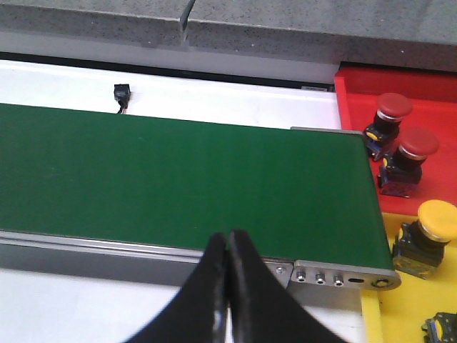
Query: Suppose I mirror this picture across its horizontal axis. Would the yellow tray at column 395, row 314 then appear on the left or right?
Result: right
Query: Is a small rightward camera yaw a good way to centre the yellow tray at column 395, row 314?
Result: yes
